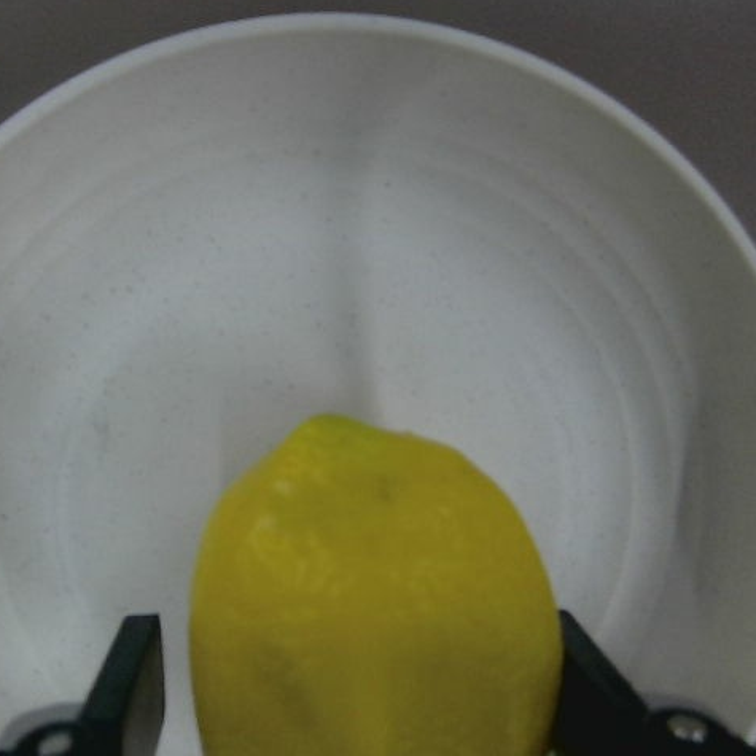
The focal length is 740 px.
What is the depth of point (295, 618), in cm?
11.4
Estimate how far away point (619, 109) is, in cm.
13.5
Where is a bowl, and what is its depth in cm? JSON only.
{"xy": [261, 223], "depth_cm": 15.6}
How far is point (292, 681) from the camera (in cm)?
11.4
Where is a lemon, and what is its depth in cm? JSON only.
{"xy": [374, 616], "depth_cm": 11.3}
